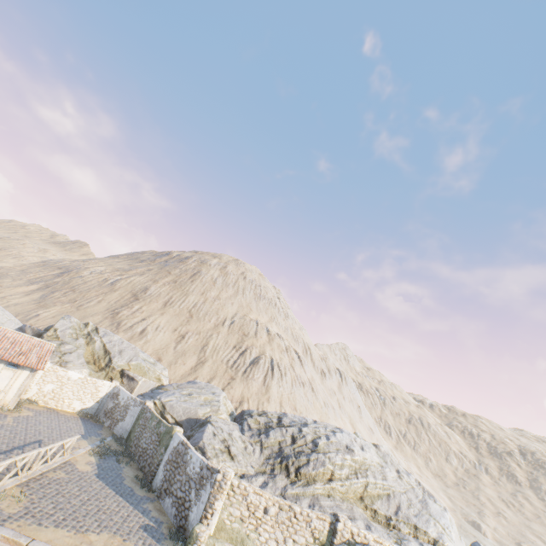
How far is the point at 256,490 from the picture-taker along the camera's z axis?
1305cm

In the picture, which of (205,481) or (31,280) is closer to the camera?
(205,481)

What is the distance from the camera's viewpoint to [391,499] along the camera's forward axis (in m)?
18.9

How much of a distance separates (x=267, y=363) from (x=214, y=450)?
1475 inches

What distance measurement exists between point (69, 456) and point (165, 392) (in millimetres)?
10130

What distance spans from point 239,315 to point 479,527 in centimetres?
7560

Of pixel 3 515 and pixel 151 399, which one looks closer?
pixel 3 515

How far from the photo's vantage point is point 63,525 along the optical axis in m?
10.5

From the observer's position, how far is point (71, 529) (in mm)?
10516

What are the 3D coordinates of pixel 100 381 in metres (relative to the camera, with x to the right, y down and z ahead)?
(-15.93, 10.03, 25.17)

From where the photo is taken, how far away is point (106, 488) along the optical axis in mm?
14188

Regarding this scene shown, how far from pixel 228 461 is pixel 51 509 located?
926cm

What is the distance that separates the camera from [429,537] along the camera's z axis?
648 inches

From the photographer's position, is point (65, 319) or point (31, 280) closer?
point (65, 319)

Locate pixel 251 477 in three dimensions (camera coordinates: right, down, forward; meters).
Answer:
(-1.36, 12.81, 17.11)

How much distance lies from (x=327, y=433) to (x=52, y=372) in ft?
78.9

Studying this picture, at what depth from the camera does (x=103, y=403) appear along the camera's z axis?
82.4 ft

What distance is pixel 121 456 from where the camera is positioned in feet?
61.3

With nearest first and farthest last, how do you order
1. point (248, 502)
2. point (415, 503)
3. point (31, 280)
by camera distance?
point (248, 502) < point (415, 503) < point (31, 280)

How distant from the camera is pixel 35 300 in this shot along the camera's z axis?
54000 mm

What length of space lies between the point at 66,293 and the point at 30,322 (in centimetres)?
1252

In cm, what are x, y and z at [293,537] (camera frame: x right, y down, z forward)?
(96, 1217, 1258)

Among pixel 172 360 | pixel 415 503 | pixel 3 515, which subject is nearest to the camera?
pixel 3 515
